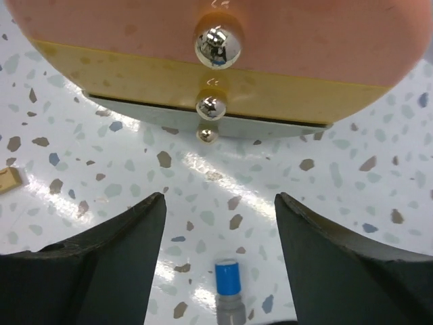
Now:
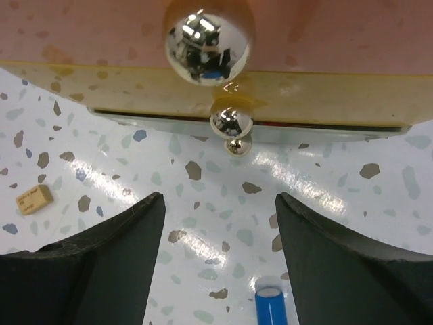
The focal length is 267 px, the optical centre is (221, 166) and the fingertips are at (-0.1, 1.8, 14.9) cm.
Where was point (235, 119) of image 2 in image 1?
[215, 106]
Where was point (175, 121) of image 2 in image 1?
[159, 109]
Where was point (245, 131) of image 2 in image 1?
[220, 115]
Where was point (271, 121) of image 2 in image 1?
[237, 114]
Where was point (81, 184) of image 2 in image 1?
[54, 168]
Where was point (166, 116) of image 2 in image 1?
[152, 104]
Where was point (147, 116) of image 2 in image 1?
[135, 103]
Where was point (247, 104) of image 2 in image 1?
[224, 95]
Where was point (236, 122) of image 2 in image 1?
[215, 108]
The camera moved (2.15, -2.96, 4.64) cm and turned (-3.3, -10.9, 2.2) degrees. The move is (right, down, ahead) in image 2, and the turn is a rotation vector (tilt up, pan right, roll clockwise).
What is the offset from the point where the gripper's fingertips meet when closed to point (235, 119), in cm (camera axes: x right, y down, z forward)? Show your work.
Same point in image 1: (215, 106)
Lens distortion: small
Without the rotation = (215, 106) rotated by (3.3, 10.9, -2.2) degrees = (264, 88)
Parallax in y = 88 − 119 = -31 px
Pixels from centre = 88 − 166 = -78 px
Depth = (focal length × move down − pixels from centre × move ahead) ÷ parallax = (267 × (-2.96) − (-78) × 4.64) ÷ (-31) = (-790.32 − (-361.92)) ÷ (-31) = -428.4 ÷ (-31) = 13.8 cm
Right of the camera = (x − centre x) × depth ÷ focal length = (235 − 221) × 13.8 ÷ 267 = 0.7 cm
Down from the camera = (y − centre y) × depth ÷ focal length = (119 − 166) × 13.8 ÷ 267 = -2.4 cm
Offset = (right, down, depth) − fingertips = (0.7, -2.4, 13.8) − (-0.1, 1.8, 14.9) = (0.8, -4.2, -1.1) cm
Would the fingertips close on that exact spot? no
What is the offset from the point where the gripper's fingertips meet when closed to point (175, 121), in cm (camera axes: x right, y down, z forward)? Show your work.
Same point in image 1: (159, 109)
Lens distortion: small
Without the rotation = (159, 109) rotated by (3.3, 10.9, -2.2) degrees = (208, 96)
Parallax in x = 208 − 175 = 33 px
Pixels from centre = 208 − 221 = -13 px
Depth = (focal length × move right − pixels from centre × move ahead) ÷ parallax = (267 × 2.15 − (-13) × 4.64) ÷ 33 = (574.05 − (-60.32)) ÷ 33 = 634.37 ÷ 33 = 19.2 cm
Right of the camera = (x − centre x) × depth ÷ focal length = (175 − 221) × 19.2 ÷ 267 = -3.3 cm
Down from the camera = (y − centre y) × depth ÷ focal length = (121 − 166) × 19.2 ÷ 267 = -3.2 cm
Offset = (right, down, depth) − fingertips = (-3.3, -3.2, 19.2) − (-0.1, 1.8, 14.9) = (-3.2, -5.0, 4.3) cm
Would the fingertips close on that exact spot? no
